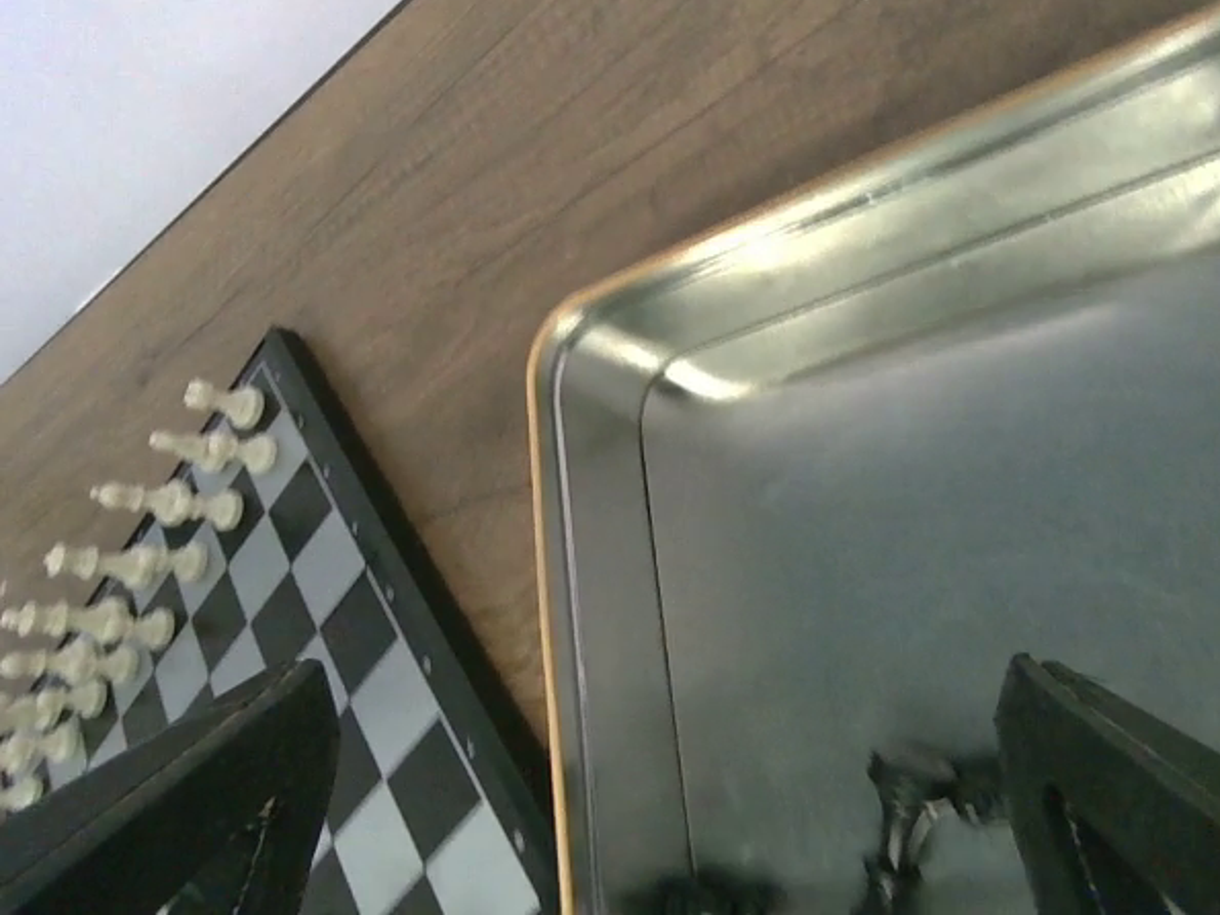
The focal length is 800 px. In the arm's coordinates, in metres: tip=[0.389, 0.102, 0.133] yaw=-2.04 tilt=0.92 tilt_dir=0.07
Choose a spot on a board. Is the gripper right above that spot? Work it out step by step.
Board: pixel (435, 831)
Where the gripper would land: (935, 698)
Error right in the image ≈ -0.148 m
Error up in the image ≈ -0.042 m
Image right, in the arm's axes = (cos(yaw), sin(yaw)) = (cos(-2.04), sin(-2.04)) = (-0.452, -0.892)
Image up, in the arm's axes = (-sin(yaw), cos(yaw)) = (0.892, -0.452)
Move = error right * image right + error up * image up = -0.148 * (-0.452, -0.892) + (-0.042) * (0.892, -0.452) = (0.029, 0.151) m
Goal = tip + move = (0.389, 0.102) + (0.029, 0.151) = (0.418, 0.253) m
Distance to move = sqrt(0.029^2 + 0.151^2) = 0.154 m
Lined up (within 0.02 m)? 0.154 >= 0.02, so no
